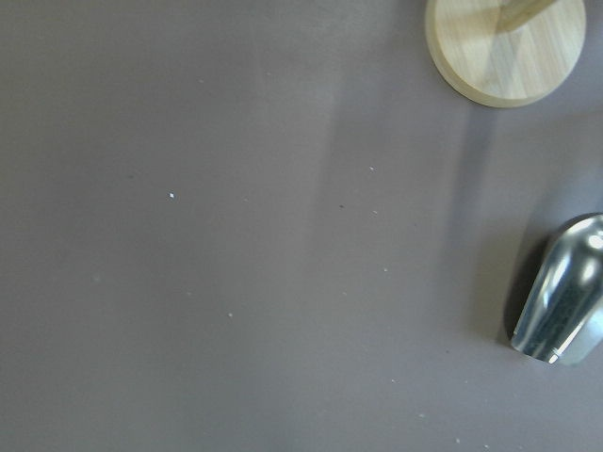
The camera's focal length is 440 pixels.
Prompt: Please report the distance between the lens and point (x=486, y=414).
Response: Approx. 0.41 m

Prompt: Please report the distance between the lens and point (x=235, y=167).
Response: Approx. 0.39 m

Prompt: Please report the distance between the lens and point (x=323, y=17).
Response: Approx. 0.39 m

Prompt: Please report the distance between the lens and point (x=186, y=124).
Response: Approx. 0.38 m

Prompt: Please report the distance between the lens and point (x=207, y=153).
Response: Approx. 0.38 m

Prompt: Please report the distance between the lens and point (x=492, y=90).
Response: Approx. 0.39 m

